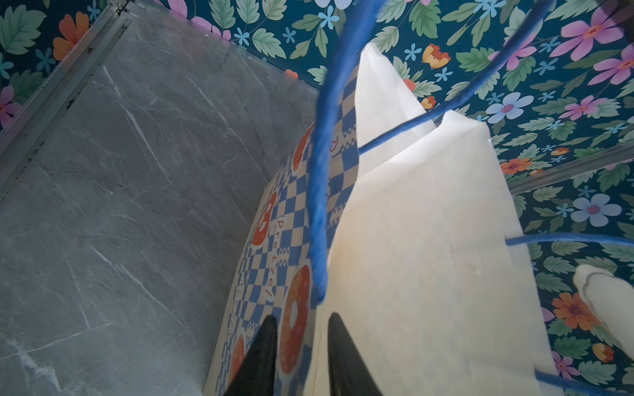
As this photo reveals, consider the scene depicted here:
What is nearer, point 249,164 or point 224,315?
point 224,315

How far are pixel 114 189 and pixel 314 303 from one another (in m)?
0.342

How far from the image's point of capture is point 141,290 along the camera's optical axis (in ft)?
0.906

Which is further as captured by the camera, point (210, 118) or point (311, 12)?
point (311, 12)

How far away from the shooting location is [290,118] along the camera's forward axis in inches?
18.49

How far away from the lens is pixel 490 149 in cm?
17.9

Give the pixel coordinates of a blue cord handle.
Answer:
(317,205)

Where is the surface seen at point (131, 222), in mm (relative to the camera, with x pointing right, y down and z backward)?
(-230, 28, -294)

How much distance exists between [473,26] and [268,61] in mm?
406

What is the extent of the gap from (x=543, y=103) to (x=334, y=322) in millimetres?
730

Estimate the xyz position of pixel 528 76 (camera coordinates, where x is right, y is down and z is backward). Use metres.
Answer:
(0.471, -0.245, -0.466)

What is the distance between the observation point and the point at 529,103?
0.514 m

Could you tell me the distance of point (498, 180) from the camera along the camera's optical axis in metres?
0.173

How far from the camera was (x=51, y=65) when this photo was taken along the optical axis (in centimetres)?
34.9

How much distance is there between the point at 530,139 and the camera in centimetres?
59.5

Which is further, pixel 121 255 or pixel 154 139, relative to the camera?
pixel 154 139

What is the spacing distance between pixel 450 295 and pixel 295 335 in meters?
0.160

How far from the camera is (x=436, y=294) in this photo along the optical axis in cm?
19.3
